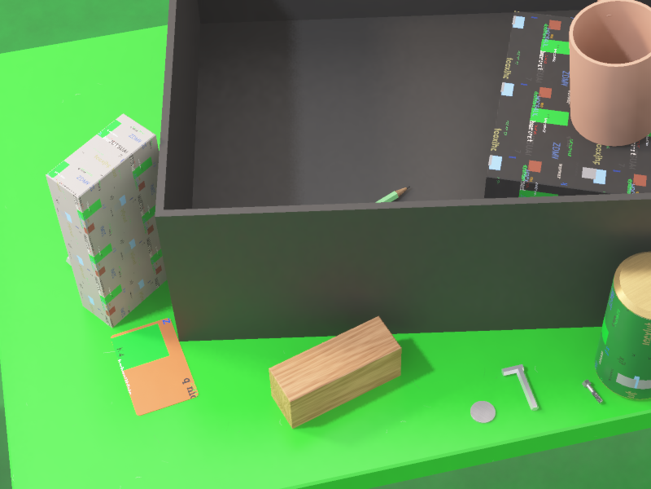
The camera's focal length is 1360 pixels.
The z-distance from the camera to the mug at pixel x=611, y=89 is 1169 millimetres.
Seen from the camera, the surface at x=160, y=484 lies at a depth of 1091 millimetres.
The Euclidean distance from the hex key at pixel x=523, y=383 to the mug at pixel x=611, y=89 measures 263 millimetres.
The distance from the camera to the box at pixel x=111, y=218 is 1096 millimetres.
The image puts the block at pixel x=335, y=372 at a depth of 1101 millimetres.
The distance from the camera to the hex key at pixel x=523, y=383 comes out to 1133 millimetres.
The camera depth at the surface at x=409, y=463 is 1098 millimetres.
